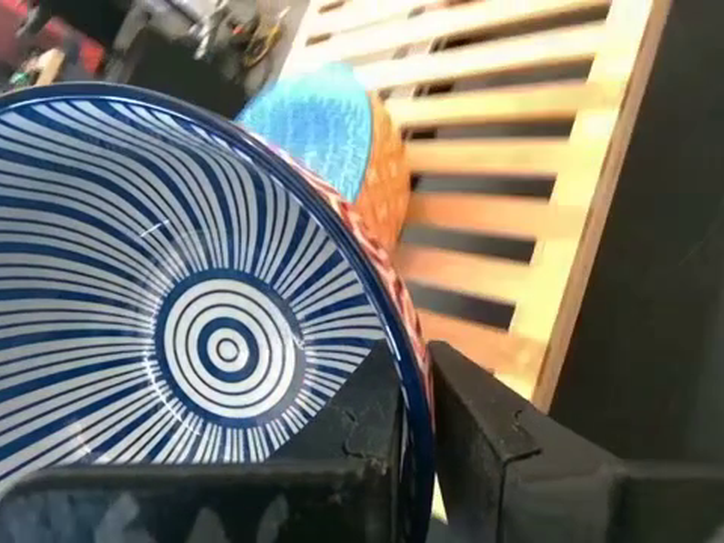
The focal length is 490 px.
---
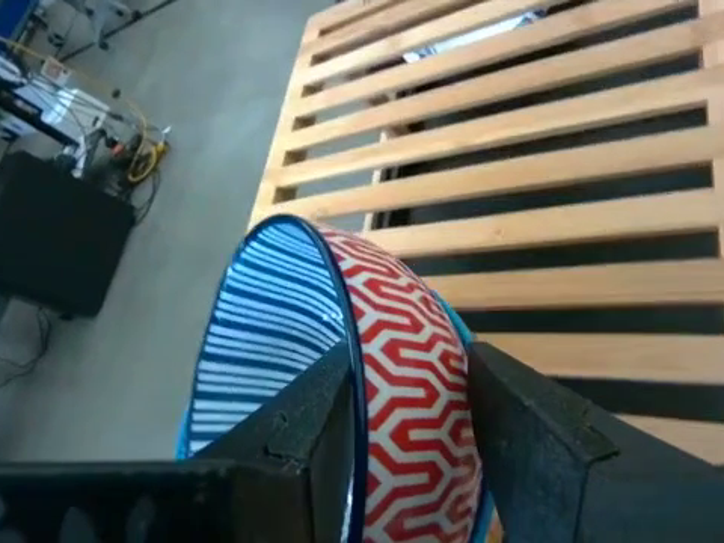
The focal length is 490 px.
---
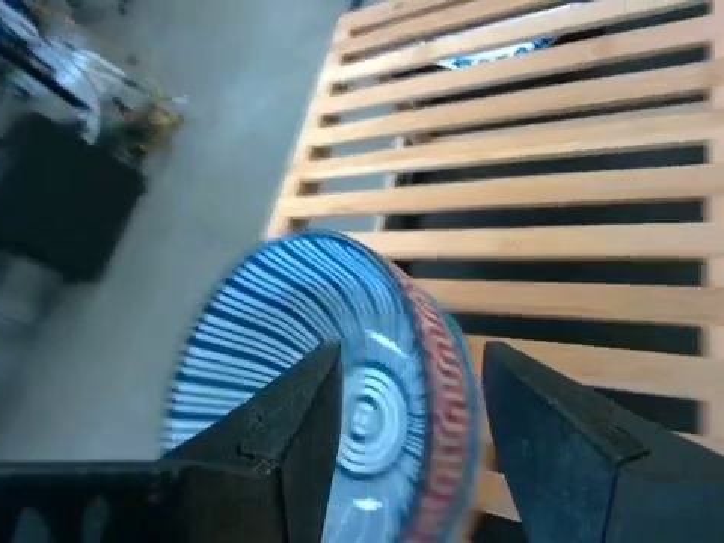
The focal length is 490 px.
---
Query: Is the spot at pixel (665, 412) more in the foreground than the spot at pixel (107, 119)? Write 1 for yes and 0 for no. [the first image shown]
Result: 0
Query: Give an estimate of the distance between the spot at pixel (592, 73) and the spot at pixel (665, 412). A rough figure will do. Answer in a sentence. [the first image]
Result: It's about 206 millimetres.
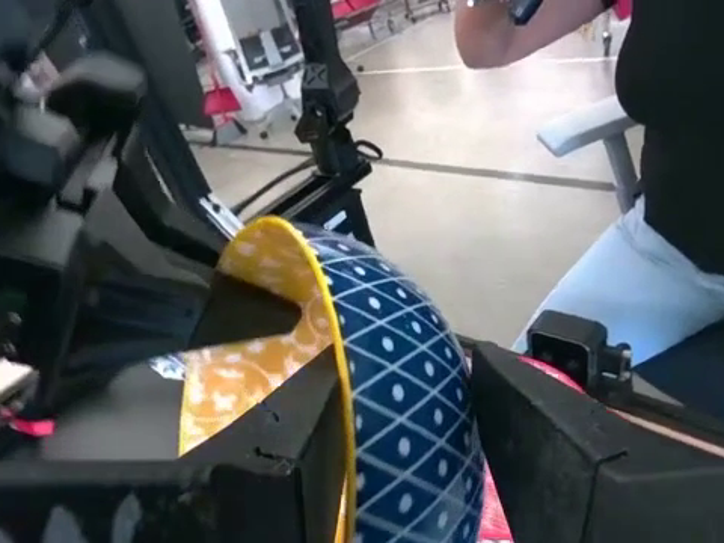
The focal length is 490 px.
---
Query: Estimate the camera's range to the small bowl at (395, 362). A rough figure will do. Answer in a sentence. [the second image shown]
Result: Its depth is about 95 millimetres.
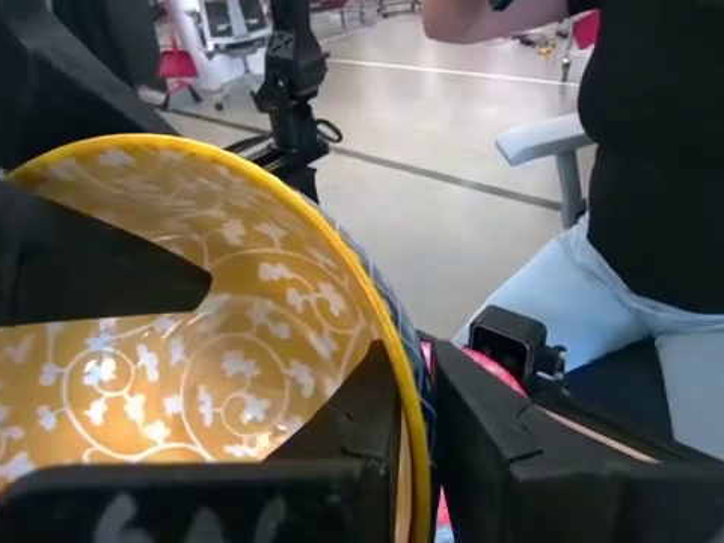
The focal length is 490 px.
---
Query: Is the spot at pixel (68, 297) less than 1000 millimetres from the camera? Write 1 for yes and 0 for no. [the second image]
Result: 0
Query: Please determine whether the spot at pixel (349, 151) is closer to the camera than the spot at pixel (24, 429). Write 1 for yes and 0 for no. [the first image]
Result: 0
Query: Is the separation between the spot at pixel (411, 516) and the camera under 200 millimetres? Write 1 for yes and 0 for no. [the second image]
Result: 1
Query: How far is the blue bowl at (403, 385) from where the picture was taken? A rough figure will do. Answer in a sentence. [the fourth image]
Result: It's roughly 91 millimetres from the lens.
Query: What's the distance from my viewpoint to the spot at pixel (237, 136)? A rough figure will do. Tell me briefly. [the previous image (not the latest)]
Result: Estimated at 4027 millimetres.
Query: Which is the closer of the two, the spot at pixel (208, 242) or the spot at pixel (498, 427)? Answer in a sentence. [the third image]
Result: The closer one is the spot at pixel (498, 427).
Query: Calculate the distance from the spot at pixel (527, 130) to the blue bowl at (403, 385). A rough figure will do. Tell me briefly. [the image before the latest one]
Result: approx 2815 millimetres
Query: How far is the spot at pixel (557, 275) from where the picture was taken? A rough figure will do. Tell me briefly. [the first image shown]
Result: Roughly 178 millimetres from the viewpoint.
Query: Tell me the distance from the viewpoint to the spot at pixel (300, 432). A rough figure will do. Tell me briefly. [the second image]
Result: Around 65 millimetres.
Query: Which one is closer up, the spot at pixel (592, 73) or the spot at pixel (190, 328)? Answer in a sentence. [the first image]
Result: The spot at pixel (190, 328) is closest.
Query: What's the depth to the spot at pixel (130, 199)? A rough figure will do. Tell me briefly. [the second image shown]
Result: Maybe 2699 millimetres.
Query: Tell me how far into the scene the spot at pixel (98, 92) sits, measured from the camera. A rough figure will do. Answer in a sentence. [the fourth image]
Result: That's 171 millimetres.
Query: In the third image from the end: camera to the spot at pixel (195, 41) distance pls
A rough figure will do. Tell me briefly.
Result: Maybe 2968 millimetres.
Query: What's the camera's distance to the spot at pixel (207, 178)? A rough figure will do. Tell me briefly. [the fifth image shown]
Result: Somewhere near 116 millimetres.
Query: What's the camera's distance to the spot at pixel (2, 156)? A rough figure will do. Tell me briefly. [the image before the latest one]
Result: Looks like 133 millimetres.
